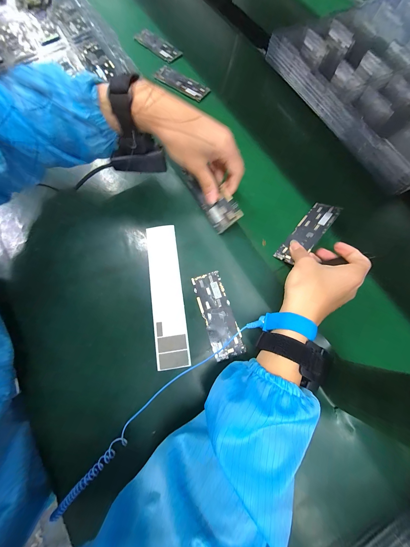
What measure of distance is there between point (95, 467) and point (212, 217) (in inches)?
14.27

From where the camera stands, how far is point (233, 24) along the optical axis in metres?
0.500

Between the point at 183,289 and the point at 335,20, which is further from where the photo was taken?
the point at 335,20

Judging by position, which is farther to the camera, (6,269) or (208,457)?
(6,269)

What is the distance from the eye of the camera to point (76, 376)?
285 mm

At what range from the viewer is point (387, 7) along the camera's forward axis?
1.446 feet

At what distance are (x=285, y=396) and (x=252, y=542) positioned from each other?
3.82 inches

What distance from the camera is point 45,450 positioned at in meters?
0.254

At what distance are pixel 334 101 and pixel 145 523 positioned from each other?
628 mm

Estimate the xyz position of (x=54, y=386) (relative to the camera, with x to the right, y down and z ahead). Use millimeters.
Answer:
(-207, 156, 273)

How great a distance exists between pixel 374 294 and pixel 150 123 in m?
0.403

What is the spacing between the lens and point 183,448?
0.190 m

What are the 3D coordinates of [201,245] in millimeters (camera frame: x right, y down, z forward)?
(-6, -45, 321)

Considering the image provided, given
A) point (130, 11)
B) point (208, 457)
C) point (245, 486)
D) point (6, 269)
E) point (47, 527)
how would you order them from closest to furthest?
1. point (245, 486)
2. point (208, 457)
3. point (47, 527)
4. point (6, 269)
5. point (130, 11)

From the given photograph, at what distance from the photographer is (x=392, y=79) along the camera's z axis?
37.9cm

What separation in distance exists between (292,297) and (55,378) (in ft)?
1.102

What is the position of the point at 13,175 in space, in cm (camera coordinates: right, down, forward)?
(-26.9, -13.7, 27.8)

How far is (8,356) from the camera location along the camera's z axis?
0.245 meters

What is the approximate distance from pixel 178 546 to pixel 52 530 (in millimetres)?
205

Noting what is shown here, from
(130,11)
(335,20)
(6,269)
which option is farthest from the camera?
(130,11)

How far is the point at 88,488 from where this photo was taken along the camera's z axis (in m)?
0.275

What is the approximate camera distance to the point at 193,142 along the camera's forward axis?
252mm

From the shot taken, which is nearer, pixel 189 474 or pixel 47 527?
pixel 189 474
